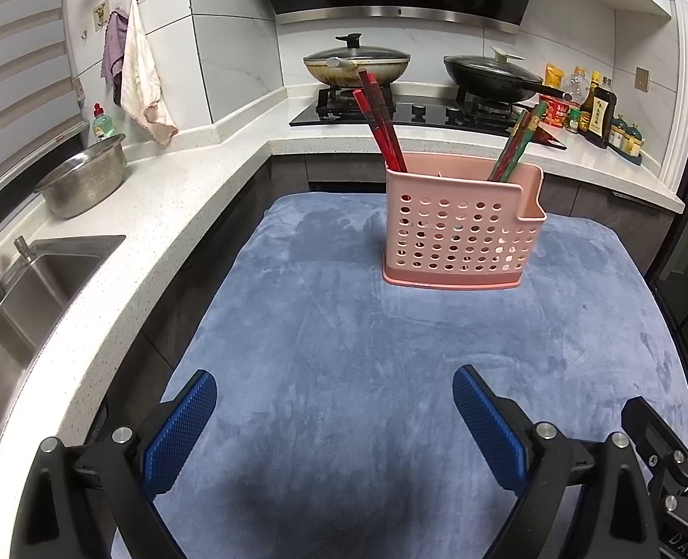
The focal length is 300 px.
Please tell me the depth of the blue cloth located at (331, 357) as seen from the camera. (in cm) Digits only.

30.0

Please tell me the depth of the counter located at (213, 194) as seen from the camera. (in cm) Digits only.

44.7

Please tell me the depth of the spot at pixel (141, 445) as seen from the camera. (in cm) Digits only.

5.9

Please tell me the depth of the spot at pixel (360, 183) as seen from the camera. (in cm) Digits only.

70.1

Please tell me the depth of the spot at pixel (236, 266) as seen from the camera. (in cm) Digits only.

40.6

Please tell me the depth of the spot at pixel (353, 460) as seen from the camera. (in cm) Digits only.

22.3

Quick one: depth of the spot at pixel (371, 390) (cm)? Digits only.

27.0

checking depth order, the spot at pixel (573, 273) or the spot at pixel (80, 230) nearer the camera?

spot at pixel (573, 273)

